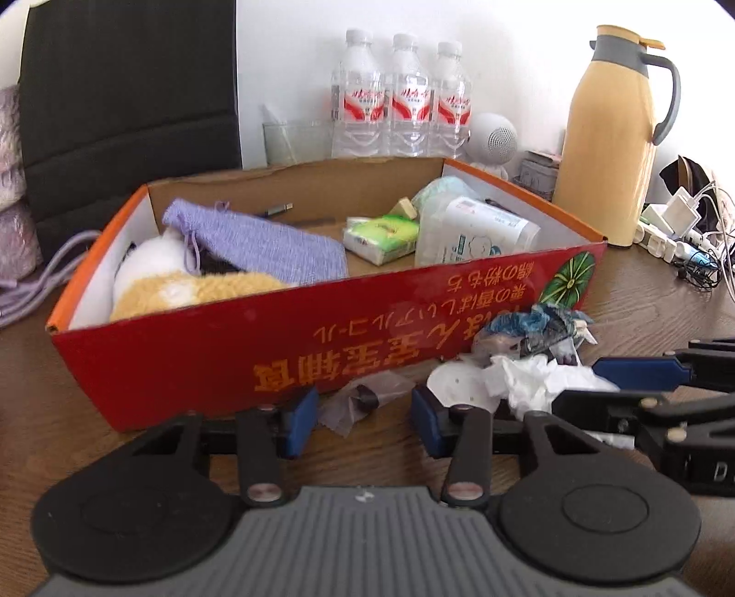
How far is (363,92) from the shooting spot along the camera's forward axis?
34.0 cm

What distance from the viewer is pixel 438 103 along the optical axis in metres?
0.377

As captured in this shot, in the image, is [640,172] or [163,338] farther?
[640,172]

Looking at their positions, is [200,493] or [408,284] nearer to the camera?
[200,493]

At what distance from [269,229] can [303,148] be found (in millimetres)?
162

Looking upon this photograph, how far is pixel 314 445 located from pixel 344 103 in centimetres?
35.8

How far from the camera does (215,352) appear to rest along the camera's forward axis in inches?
5.11

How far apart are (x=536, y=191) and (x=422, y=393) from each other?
49.5cm

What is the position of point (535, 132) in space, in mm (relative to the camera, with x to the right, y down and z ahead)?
(299, -309, 493)

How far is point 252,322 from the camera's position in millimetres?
128

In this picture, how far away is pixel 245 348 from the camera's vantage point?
0.134m

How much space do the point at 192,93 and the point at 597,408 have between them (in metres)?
0.369

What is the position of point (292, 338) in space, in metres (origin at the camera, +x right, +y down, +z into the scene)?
(-0.030, 0.013, 0.140)

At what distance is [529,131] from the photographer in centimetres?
49.0

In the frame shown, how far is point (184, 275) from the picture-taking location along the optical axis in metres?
0.160

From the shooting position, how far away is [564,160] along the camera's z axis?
387 millimetres

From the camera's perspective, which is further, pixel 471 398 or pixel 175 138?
pixel 175 138

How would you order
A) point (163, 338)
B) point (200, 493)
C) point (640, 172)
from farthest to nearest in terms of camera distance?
point (640, 172)
point (163, 338)
point (200, 493)

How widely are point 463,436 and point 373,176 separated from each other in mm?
311

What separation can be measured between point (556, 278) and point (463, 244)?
70 mm

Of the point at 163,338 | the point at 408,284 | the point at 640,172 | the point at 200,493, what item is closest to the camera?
the point at 200,493

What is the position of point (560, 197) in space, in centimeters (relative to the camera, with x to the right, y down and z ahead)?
(27.4, -15.5, 40.9)

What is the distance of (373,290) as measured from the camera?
0.140m
